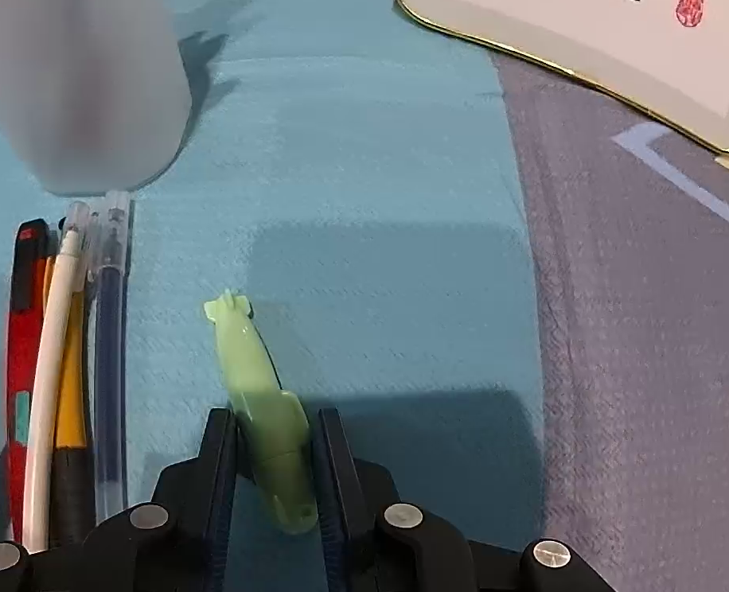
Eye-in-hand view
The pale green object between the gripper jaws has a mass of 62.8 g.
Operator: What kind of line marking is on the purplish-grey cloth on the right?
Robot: It has a pale lavender angular line that bends at a corner.
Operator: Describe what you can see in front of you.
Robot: Your black gripper jaws are on either side of a pale green, glossy object on a blue textured surface, with several pens or similar slim items on the left, a translucent whitish container at the upper left, and a gold-edged white item at the upper right.
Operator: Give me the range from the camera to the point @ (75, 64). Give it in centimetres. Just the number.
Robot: 10.7
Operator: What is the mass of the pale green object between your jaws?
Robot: 62.8 g
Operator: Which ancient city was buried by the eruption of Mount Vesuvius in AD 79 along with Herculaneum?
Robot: Pompeii
